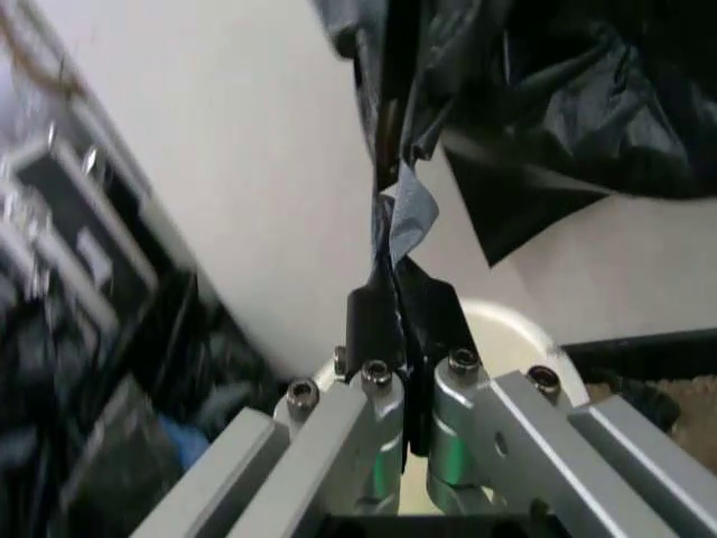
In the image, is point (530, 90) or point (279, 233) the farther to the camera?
point (279, 233)

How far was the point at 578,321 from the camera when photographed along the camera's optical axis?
44.7 cm

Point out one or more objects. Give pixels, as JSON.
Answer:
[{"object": "garbage bag", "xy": [392, 223]}]

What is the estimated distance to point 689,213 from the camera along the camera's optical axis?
34.2cm

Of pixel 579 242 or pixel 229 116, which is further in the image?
pixel 229 116

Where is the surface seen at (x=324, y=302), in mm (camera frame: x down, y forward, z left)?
(43, 666, 55)

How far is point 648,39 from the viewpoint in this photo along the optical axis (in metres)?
0.281

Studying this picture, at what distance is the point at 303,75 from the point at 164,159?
37.1 centimetres

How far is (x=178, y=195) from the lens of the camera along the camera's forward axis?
28.52 inches

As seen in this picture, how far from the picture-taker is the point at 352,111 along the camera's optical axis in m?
0.464

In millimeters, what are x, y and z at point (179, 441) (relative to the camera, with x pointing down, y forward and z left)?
(220, 625, 301)

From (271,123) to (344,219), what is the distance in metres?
0.149

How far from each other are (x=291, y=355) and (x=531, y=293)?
51.2 cm

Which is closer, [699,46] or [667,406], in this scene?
[699,46]

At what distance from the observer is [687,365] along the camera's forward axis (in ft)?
1.323

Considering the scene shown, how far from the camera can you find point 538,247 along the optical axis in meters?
0.425

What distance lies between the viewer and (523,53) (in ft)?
1.018

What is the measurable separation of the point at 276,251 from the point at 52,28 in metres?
0.520
